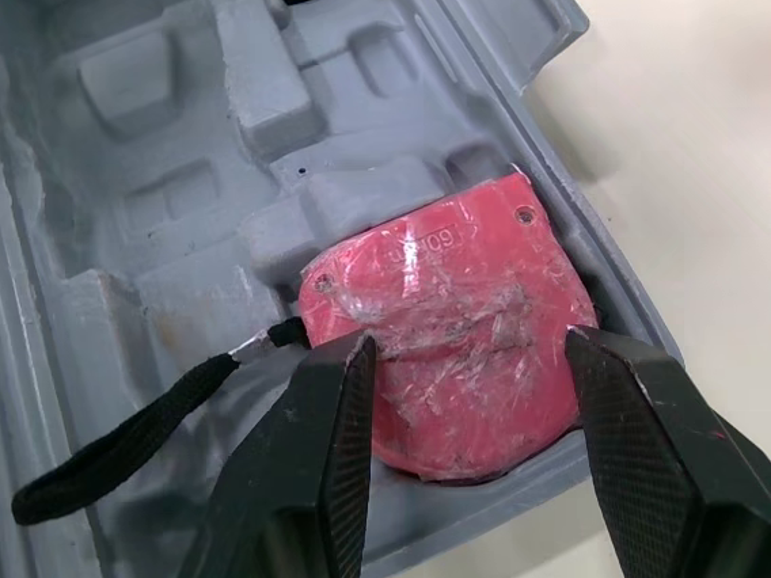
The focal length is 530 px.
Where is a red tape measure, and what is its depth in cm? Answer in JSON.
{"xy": [444, 282], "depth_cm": 10.9}
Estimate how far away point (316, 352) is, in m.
0.098
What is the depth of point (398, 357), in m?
0.105
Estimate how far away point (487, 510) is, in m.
0.095
